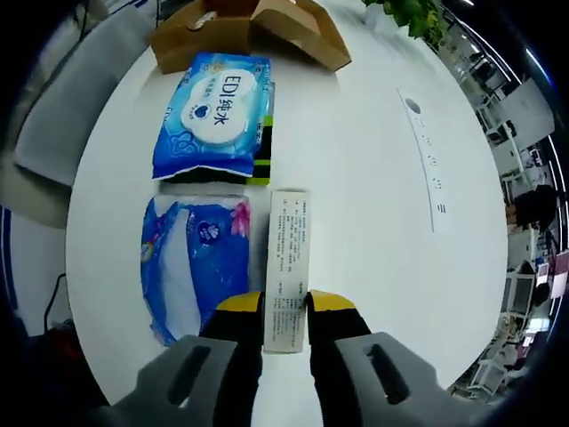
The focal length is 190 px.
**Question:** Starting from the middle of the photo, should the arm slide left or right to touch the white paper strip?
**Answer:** right

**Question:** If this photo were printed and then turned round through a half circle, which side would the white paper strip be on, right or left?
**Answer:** left

